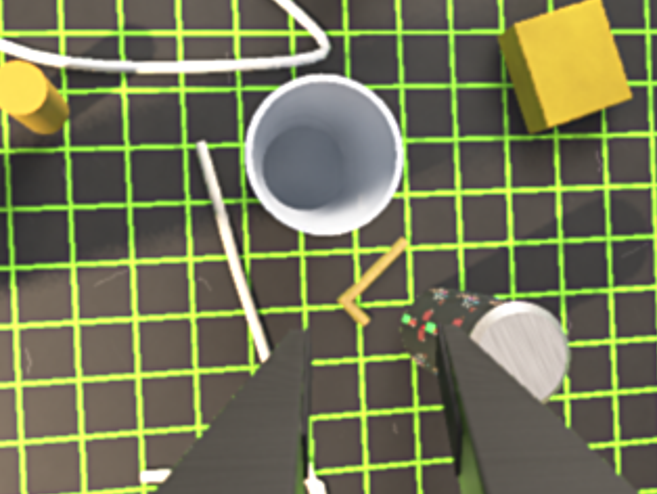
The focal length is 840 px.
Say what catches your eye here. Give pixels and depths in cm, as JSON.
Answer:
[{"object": "block", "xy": [563, 65], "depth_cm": 51.1}, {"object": "cylinder", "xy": [30, 97], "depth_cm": 41.8}, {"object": "cup", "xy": [323, 153], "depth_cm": 51.4}, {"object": "can", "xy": [496, 331], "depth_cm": 39.6}, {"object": "hex key", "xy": [367, 281], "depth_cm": 51.6}]

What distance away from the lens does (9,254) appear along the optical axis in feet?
1.603

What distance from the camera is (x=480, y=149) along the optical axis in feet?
1.752

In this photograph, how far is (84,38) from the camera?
0.495 meters

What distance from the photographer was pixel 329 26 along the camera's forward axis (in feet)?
1.699

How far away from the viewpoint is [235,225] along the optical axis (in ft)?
1.671
